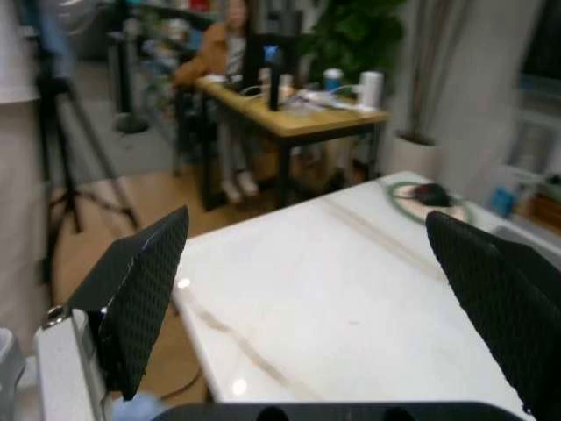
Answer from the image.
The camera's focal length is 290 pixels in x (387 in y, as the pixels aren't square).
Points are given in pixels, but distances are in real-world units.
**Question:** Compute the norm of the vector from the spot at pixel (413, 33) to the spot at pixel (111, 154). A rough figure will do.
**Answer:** roughly 2.8 meters

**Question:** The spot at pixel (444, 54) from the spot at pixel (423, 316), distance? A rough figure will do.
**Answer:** roughly 2.2 meters

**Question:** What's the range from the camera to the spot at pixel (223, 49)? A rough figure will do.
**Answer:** roughly 2.0 meters

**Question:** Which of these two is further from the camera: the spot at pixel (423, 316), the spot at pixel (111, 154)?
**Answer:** the spot at pixel (111, 154)

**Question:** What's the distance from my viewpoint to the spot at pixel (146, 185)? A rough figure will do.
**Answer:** roughly 2.3 meters

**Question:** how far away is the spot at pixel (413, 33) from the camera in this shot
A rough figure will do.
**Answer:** roughly 2.4 meters

